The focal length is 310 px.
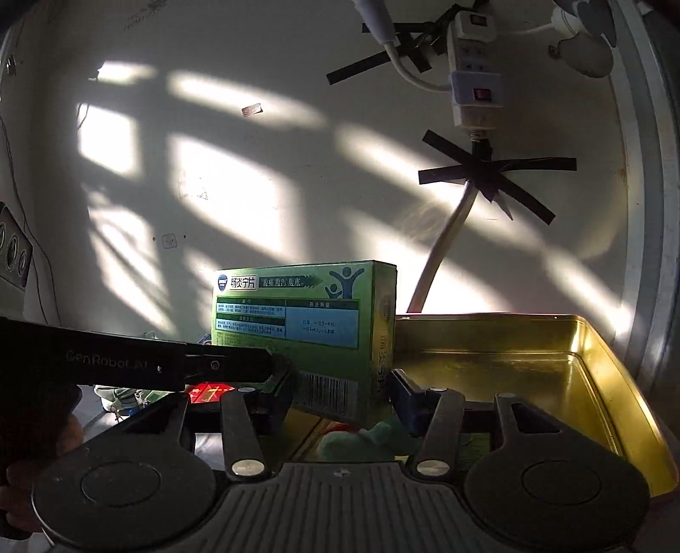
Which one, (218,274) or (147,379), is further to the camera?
(218,274)

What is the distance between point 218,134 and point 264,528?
0.494m

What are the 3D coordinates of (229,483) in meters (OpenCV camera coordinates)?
(-0.023, 0.037, 0.053)

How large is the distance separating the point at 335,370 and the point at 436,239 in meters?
0.315

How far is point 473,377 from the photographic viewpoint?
0.367 m

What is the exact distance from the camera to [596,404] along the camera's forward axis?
244 millimetres

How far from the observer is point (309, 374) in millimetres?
138

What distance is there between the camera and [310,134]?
38.2 centimetres

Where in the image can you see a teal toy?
(373,434)

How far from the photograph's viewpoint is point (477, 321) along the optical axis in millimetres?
393

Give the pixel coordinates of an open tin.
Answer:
[552,361]

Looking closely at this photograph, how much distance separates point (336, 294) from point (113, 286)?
640mm

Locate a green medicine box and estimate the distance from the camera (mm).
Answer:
[297,323], 143 mm

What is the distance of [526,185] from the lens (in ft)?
1.148

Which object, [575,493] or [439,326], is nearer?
[575,493]

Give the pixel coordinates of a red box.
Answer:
(210, 391)

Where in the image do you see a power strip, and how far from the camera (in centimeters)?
(477,63), 27.5 centimeters

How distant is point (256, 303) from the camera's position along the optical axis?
0.522 feet

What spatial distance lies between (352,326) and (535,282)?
1.236ft

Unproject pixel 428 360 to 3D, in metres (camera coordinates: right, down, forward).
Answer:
(0.114, 0.080, 0.419)

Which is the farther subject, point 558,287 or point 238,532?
point 558,287

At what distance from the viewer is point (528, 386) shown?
1.060 ft
